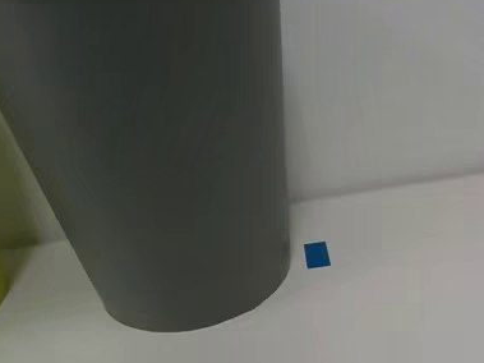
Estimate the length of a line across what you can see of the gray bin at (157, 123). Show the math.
True size ≈ 16.0 cm
Edges: (19, 143), (282, 132)
Size in pixels = √((282 − 19)² + (143 − 132)²) = 263 px
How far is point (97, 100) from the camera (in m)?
0.25
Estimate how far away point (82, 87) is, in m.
0.25
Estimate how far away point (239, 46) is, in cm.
26.6
